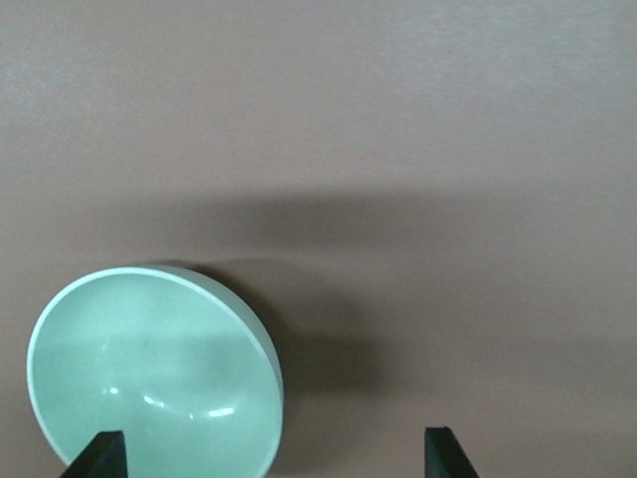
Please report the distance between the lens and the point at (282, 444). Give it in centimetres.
29.9
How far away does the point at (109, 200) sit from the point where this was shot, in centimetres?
28.4
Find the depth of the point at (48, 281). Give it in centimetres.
30.3
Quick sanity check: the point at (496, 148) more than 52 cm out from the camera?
No.
